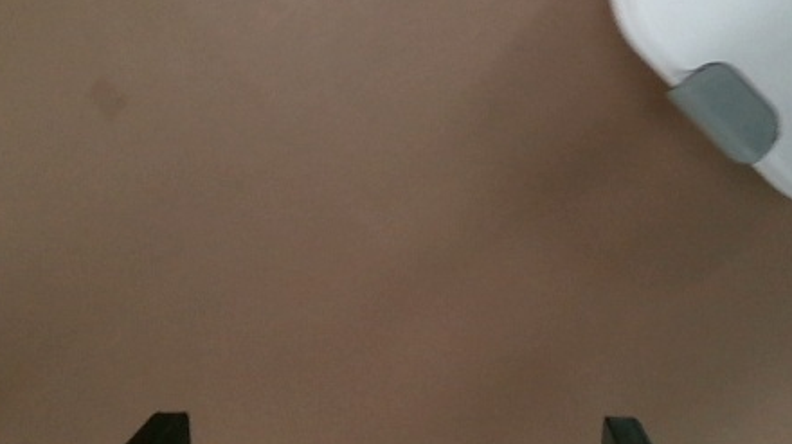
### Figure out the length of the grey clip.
63 millimeters.

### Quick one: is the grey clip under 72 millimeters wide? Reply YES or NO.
YES.

